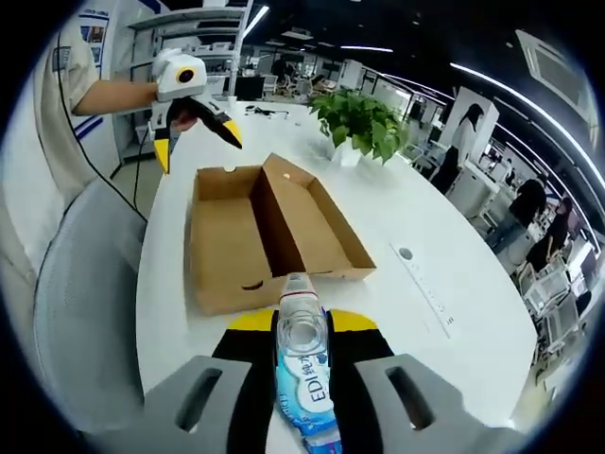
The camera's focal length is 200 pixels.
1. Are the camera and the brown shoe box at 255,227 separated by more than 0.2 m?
yes
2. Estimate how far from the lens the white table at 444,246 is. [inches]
Roughly 20.5 in from the viewpoint.
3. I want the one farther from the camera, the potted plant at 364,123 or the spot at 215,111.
I'd go with the potted plant at 364,123.
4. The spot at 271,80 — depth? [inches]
About 177.1 in.
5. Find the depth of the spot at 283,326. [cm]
Approximately 9.9 cm.
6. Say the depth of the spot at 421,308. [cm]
Depth: 34.4 cm.
